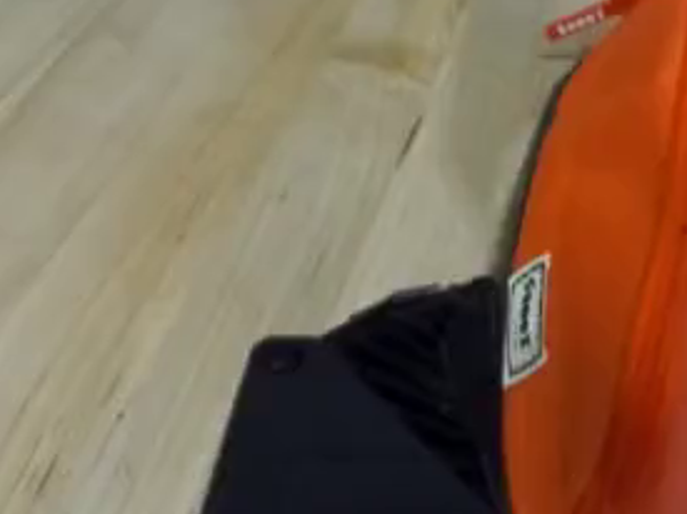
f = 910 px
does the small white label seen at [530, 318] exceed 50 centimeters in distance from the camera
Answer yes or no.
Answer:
No.
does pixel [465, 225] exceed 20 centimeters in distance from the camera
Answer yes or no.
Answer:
Yes.
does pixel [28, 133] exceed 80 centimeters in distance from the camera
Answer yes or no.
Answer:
No.
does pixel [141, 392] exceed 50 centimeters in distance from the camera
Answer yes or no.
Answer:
No.
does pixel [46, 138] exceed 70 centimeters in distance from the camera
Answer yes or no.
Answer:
No.
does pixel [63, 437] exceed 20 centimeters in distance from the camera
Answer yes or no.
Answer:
Yes.
